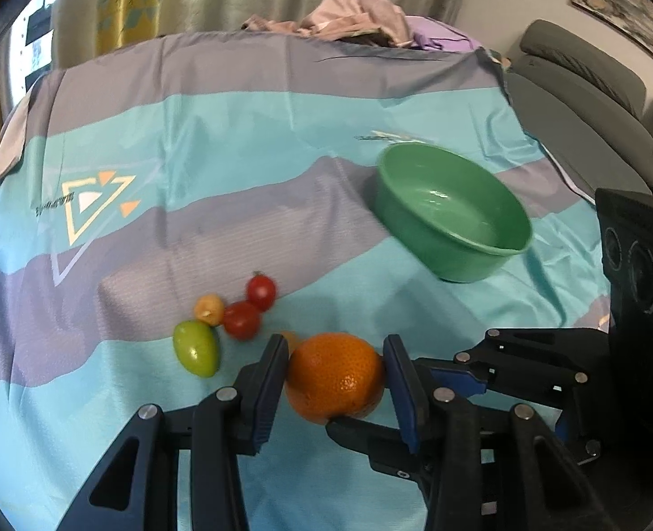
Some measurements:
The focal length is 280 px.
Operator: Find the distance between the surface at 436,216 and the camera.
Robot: Estimated at 36.0 cm.
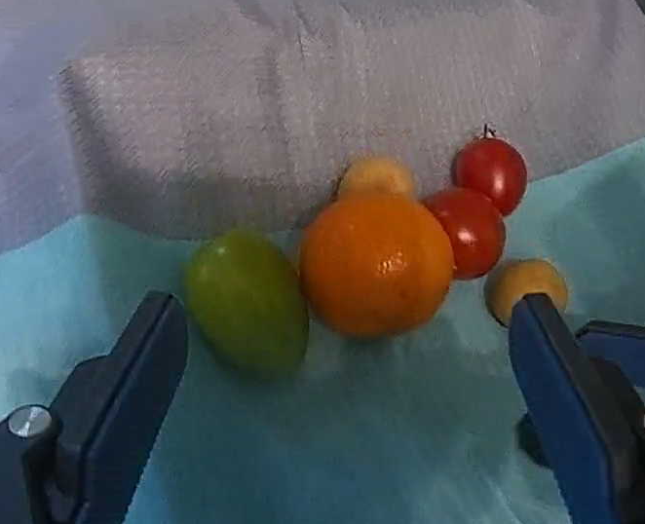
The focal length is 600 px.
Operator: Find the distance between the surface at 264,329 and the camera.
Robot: Estimated at 16.1 cm.
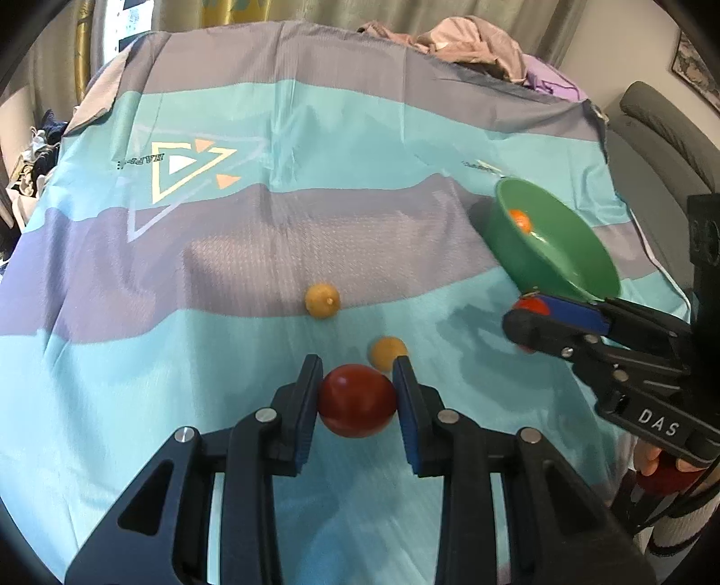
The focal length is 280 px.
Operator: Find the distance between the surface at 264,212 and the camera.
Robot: Estimated at 22.7 cm.
